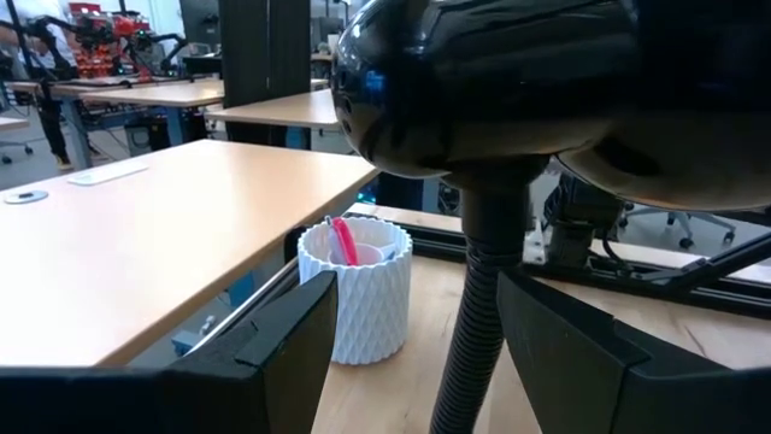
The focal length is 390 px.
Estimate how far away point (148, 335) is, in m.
0.465
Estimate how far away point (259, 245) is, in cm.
66.3
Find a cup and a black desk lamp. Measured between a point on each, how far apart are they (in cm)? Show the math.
Cup: at (374, 282), depth ≈ 35.6 cm
Black desk lamp: at (486, 84), depth ≈ 8.7 cm
Offset in the image plane ≈ 9.4 cm
Depth offset = 35.6 - 8.7 = 26.9 cm
Total distance = √(offset in the image plane² + depth offset²) = √(9.4² + 26.9²) = 28.5 cm
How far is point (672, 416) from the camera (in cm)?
5.1
